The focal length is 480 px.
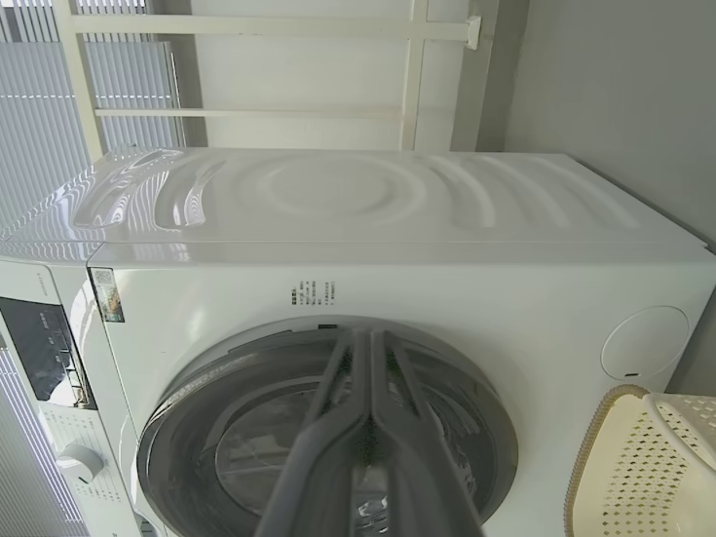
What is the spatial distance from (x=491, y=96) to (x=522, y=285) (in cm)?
76.4

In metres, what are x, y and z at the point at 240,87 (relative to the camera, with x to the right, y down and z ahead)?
(-0.293, -0.451, 1.188)

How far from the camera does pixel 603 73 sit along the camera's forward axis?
77.3cm

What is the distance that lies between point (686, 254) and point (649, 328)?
90 mm

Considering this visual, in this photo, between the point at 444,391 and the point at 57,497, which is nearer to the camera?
the point at 444,391

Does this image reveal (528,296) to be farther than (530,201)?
No

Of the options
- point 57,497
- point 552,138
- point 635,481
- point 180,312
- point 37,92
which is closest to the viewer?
point 180,312

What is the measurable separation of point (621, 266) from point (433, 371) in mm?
222

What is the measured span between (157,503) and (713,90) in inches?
31.88

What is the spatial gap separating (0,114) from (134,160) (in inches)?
35.87

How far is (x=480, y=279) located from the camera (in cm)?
48.9

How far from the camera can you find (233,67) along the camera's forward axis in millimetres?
1165

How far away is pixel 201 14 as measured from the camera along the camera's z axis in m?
1.12

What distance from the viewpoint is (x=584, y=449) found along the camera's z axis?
570 mm

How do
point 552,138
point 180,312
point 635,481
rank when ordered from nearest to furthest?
point 180,312, point 635,481, point 552,138

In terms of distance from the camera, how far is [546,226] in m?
0.56

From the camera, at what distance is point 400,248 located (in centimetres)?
50.6

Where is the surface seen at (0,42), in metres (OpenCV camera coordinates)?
(-0.934, -0.591, 1.211)

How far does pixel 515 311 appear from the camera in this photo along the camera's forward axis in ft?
1.68

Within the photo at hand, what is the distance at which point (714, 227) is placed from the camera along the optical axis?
0.55 meters

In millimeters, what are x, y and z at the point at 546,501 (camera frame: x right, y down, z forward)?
(270, 332, 684)

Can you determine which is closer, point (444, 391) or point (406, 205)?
point (444, 391)

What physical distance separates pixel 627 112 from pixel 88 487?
0.92 metres
